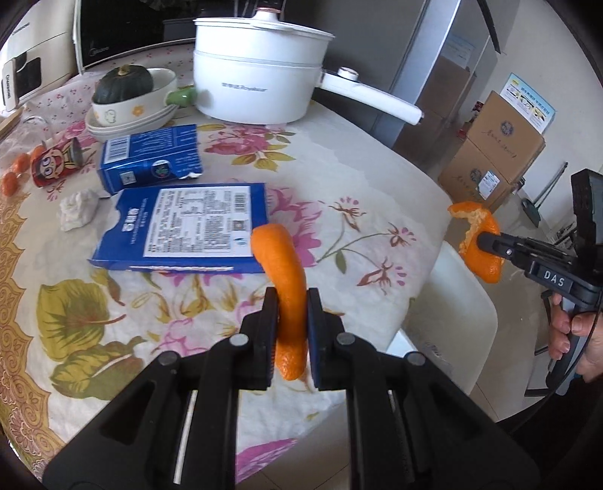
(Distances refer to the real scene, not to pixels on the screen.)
The spot at column 207, row 169 lies at a distance from the spot at column 323, row 362 of about 26 cm.
From the lens, the spot at column 166, row 64 is about 34 cm away.
From the viewpoint of this photo, the spot at column 224, row 201 is 21 cm away.
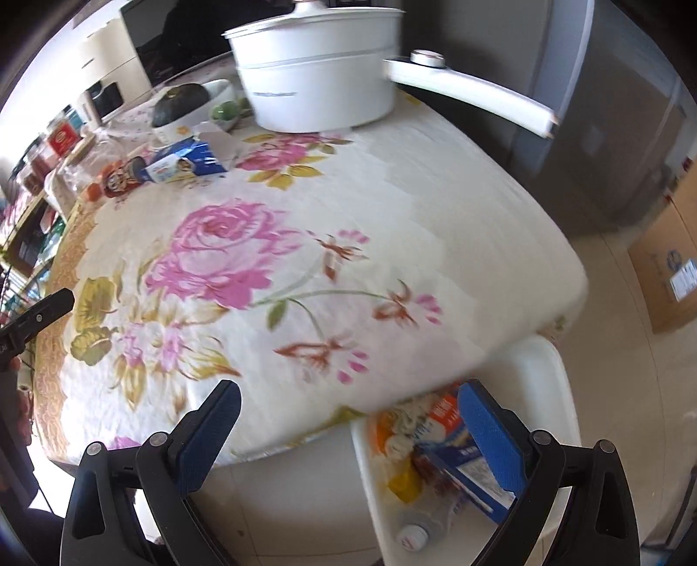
The spot at column 227, row 457 lies at a distance from the spot at column 197, row 193 of about 30 cm.
From the lens, the spot at column 306, row 222 is about 24 cm away.
From the viewpoint of this photo, the spot at column 476, row 235 is 22 cm away.
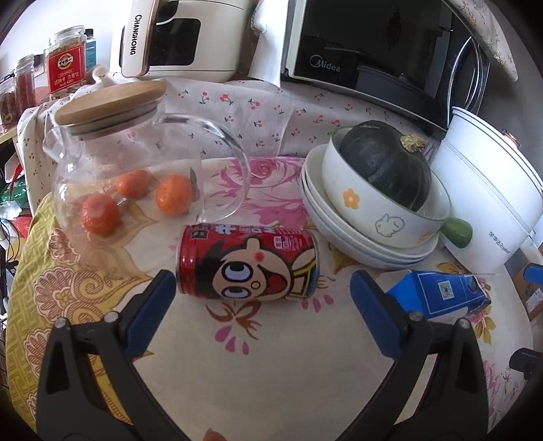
The spot at column 254, row 224 lies at a distance from the spot at column 375, row 169 of about 12 cm.
From the lens, the spot at column 375, row 169 is about 14 cm away.
From the viewpoint of this photo, the spot at column 130, row 68 is 17 cm away.
